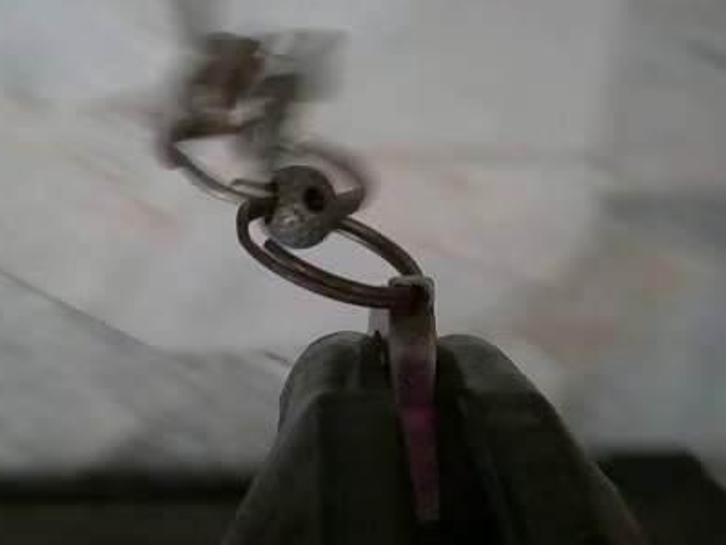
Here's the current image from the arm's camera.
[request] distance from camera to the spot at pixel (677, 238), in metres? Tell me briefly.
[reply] The depth of the spot at pixel (677, 238) is 0.870 meters.
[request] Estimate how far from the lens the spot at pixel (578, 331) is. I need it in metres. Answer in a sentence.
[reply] In this image, the depth of the spot at pixel (578, 331) is roughly 0.889 meters.
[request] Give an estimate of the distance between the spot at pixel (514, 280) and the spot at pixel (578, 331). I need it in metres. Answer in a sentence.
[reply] The Euclidean distance from the spot at pixel (514, 280) to the spot at pixel (578, 331) measures 0.109 meters.
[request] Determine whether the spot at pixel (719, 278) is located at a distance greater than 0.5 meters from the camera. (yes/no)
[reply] yes
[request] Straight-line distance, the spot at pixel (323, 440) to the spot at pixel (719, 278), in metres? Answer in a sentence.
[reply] The segment joining the spot at pixel (323, 440) and the spot at pixel (719, 278) has a length of 0.916 meters.
